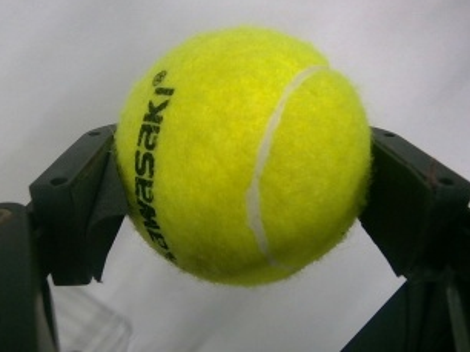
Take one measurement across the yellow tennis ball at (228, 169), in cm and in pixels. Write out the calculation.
True size: about 5.4 cm
Edge pixels: (152, 246), (330, 68)
Size in the image = sqrt((330 - 152)^2 + (246 - 68)^2) = 252 px
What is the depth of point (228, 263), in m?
0.068
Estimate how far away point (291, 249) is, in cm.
6.7
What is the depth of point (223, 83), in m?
0.062
